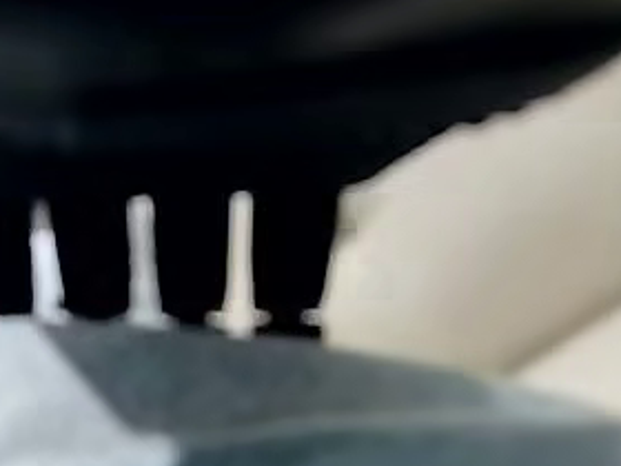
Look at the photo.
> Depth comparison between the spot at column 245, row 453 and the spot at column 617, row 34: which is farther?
The spot at column 245, row 453 is further.
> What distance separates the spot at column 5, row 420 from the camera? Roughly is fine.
Estimated at 10 centimeters.
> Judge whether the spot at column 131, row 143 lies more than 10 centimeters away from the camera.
nope
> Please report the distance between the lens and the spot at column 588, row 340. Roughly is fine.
The depth is 49 centimeters.
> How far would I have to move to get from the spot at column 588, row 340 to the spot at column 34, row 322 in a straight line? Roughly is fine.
That's roughly 45 centimeters.
